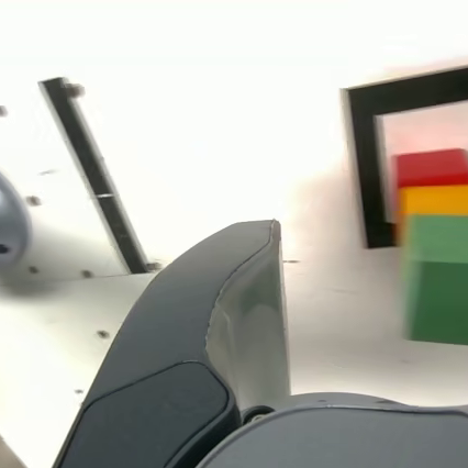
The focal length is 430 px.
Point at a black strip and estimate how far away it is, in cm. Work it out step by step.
Pixel: (69, 115)
Edge pixels: (51, 79), (141, 272)
Size in the image = sqrt((141 - 51)^2 + (272 - 79)^2) = 213 px
Physical size: about 14.9 cm
Distance = focal length * physical size / size in the image = 430 * 14.9 / 213 = 30.1 cm
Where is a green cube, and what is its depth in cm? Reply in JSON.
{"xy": [465, 260], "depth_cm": 14.7}
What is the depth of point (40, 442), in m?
0.524
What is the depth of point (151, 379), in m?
0.073
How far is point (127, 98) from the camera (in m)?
0.270
